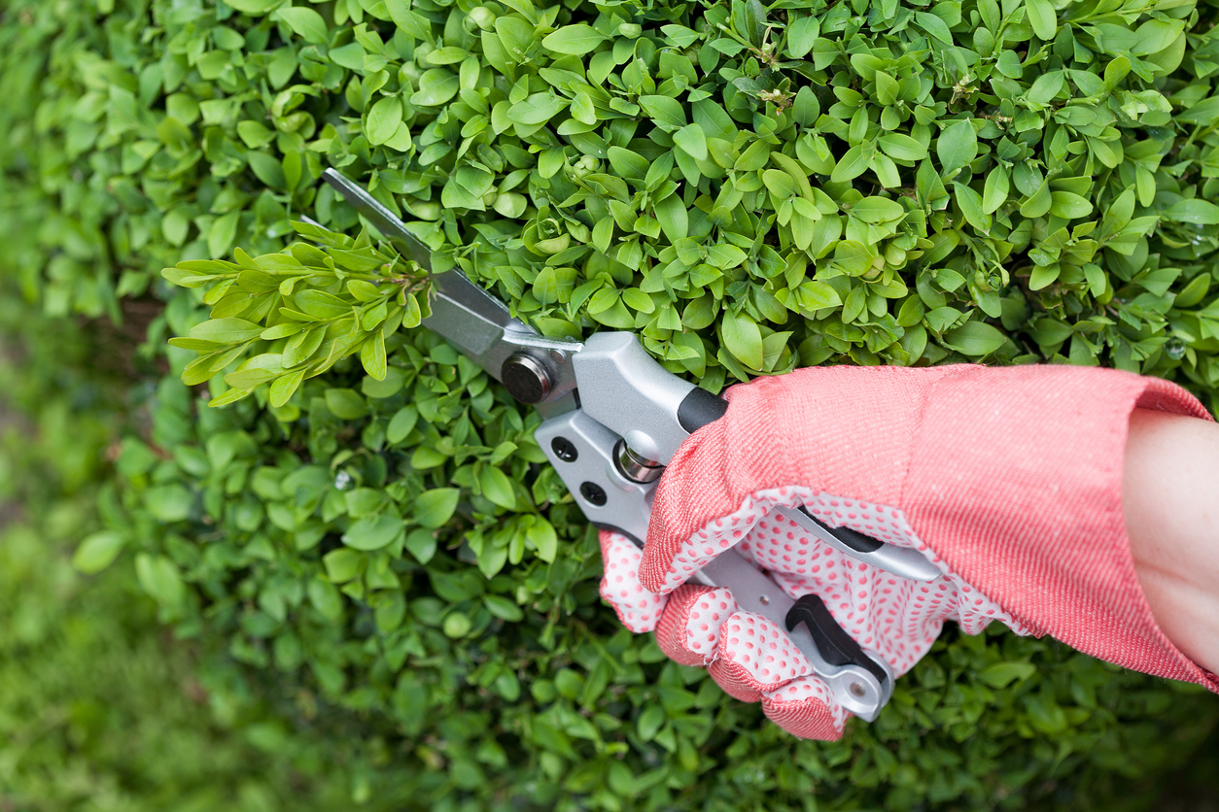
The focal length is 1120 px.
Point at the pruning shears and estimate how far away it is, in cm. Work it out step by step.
Position in the image: (635, 452)
Edge pixels: (323, 174), (888, 671)
Span in the image = sqrt((888 - 323)^2 + (671 - 174)^2) = 752 px
Actual span: about 21.8 cm
Depth = focal length * actual span / span in the image = 1120 * 21.8 / 752 = 32.5 cm
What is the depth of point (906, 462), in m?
0.268
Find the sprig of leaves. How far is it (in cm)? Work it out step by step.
Position in the image: (297, 311)
Edge pixels: (171, 342), (430, 282)
Span in the image = sqrt((430 - 171)^2 + (342 - 282)^2) = 266 px
Actual span: about 7.1 cm
Depth = focal length * actual span / span in the image = 1120 * 7.1 / 266 = 29.9 cm
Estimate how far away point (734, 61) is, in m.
0.309
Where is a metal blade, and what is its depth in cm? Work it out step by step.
Position in the image: (466, 303)
Edge pixels: (322, 174), (568, 398)
Span in the image = sqrt((568 - 322)^2 + (398 - 174)^2) = 333 px
Actual span: about 9.8 cm
Depth = focal length * actual span / span in the image = 1120 * 9.8 / 333 = 33.0 cm
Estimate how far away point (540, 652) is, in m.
0.391
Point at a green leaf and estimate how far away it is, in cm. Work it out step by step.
Position in the image: (226, 330)
Edge pixels: (191, 331), (261, 330)
Span in the image = sqrt((261 - 191)^2 + (331 - 330)^2) = 70 px
Actual span: about 1.8 cm
Depth = focal length * actual span / span in the image = 1120 * 1.8 / 70 = 28.8 cm
